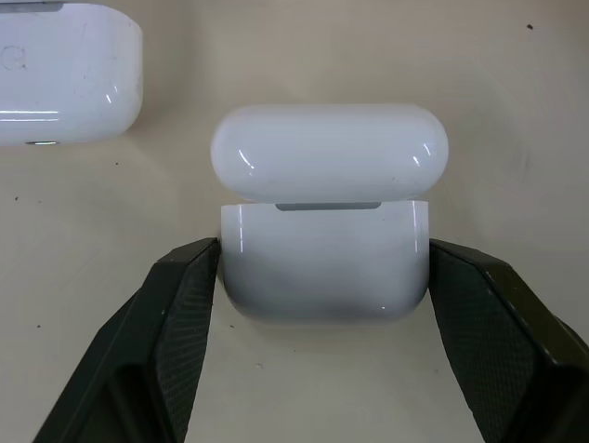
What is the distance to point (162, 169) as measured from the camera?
0.112 meters

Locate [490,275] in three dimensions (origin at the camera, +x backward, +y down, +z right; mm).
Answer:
(-71, 10, 38)

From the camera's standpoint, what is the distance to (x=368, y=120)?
7.6 centimetres

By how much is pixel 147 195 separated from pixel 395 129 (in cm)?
7.6

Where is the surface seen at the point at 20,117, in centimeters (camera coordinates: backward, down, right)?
(-9.0, -2.6, -6.8)

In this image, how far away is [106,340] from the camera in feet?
0.205

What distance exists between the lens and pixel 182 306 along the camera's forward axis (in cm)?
7.0

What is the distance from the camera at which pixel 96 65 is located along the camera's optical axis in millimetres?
91

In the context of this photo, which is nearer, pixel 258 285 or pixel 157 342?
pixel 157 342

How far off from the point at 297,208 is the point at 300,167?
14 mm

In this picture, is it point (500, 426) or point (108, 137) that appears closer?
point (500, 426)

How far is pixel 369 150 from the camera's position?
0.074 metres

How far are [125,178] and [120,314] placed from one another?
0.192 feet

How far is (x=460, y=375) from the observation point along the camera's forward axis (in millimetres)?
77

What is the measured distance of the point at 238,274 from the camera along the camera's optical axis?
0.292 ft

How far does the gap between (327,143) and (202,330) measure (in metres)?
0.048

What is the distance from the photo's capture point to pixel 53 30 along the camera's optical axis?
0.091 metres

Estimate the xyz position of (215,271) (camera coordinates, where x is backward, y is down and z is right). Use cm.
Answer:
(-9.1, 1.2, -1.9)

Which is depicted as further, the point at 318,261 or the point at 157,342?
the point at 318,261
